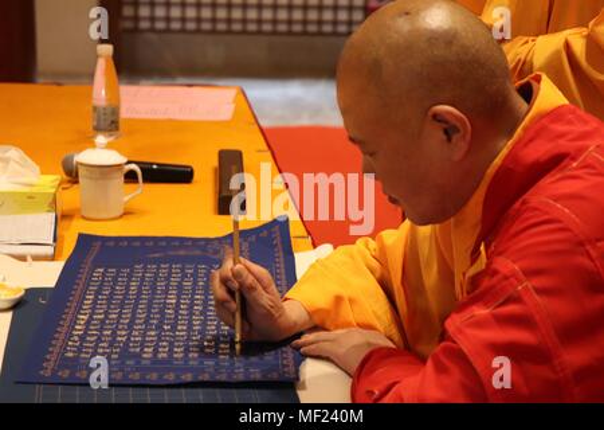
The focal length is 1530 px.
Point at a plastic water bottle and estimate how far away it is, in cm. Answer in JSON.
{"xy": [105, 96], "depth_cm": 328.9}
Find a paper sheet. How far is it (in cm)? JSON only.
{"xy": [177, 102], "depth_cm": 369.4}
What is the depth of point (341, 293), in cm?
239.2
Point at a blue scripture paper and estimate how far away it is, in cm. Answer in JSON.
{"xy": [156, 313], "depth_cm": 237.0}
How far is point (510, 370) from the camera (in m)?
1.992
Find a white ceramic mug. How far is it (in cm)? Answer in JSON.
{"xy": [105, 186], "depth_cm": 276.7}
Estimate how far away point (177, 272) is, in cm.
252.7
